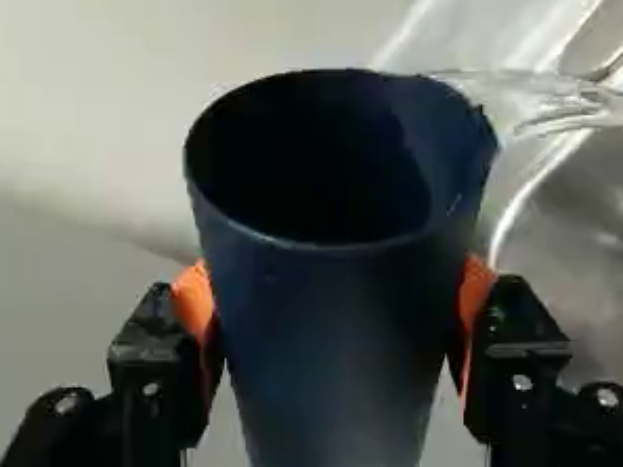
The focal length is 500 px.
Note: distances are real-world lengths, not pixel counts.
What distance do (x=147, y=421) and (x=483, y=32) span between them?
0.381 metres

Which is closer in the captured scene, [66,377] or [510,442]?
[510,442]

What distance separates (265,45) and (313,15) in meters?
0.050

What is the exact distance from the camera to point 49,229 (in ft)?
1.499

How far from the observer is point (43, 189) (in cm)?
53.0

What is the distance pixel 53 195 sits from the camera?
21.10 inches

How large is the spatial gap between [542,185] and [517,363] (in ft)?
0.794

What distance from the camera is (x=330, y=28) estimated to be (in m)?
0.414

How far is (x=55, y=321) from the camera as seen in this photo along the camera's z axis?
41.0 cm

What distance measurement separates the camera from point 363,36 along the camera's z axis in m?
0.419

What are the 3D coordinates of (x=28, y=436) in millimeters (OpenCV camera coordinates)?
(-63, 45, 122)

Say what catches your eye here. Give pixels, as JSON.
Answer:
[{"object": "dark blue cup", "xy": [342, 377]}]

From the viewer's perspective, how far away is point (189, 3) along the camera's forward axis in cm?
39.9

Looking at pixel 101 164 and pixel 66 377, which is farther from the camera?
pixel 101 164

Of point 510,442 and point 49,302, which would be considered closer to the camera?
point 510,442

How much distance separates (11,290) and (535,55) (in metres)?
0.451

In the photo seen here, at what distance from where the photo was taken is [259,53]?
1.409 feet

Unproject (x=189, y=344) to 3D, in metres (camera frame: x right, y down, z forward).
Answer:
(-0.032, 0.029, 0.139)
